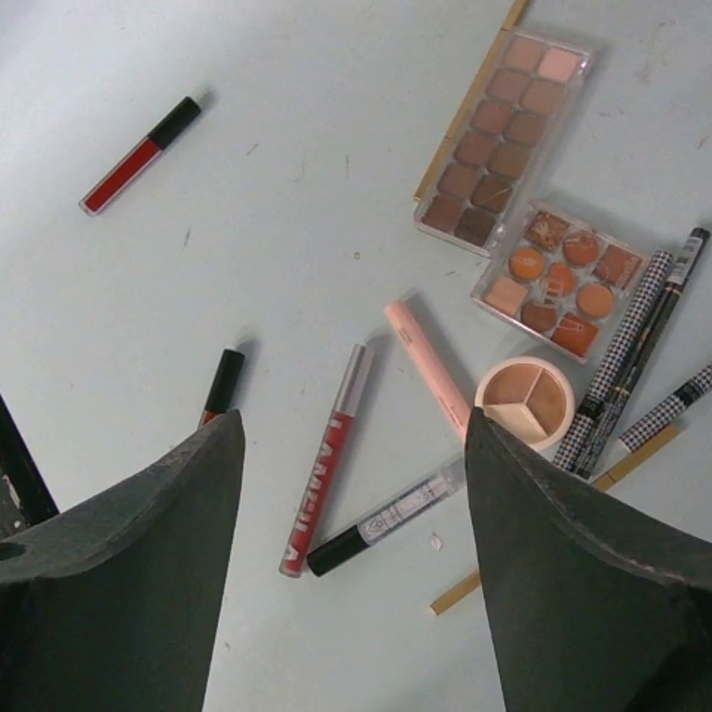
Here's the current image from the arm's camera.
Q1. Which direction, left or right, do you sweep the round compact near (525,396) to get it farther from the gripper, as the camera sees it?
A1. Right

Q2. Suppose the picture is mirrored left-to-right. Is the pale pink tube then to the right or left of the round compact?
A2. Right

